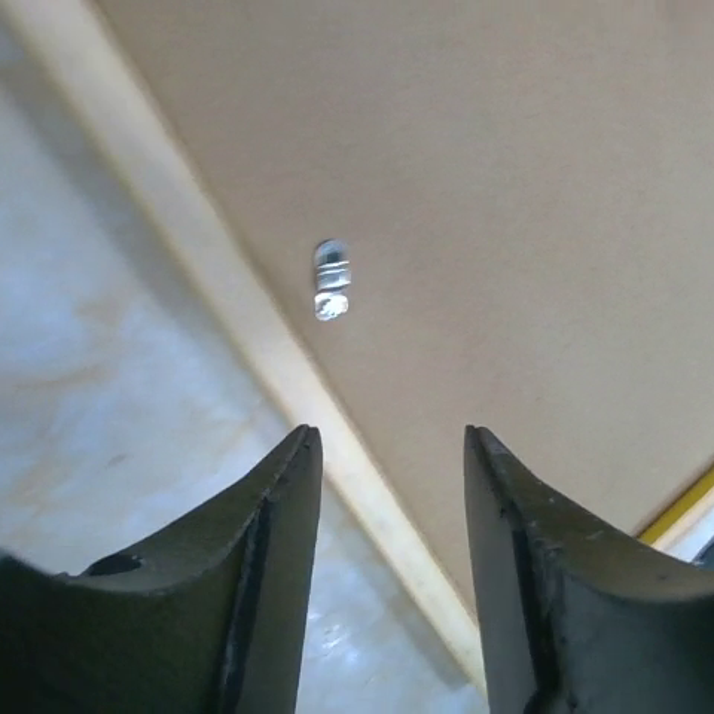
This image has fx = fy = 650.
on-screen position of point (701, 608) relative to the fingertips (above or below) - Below.
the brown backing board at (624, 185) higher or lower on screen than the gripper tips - Higher.
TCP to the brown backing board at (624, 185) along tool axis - 0.120 metres.
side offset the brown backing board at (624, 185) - 0.086 metres to the right.
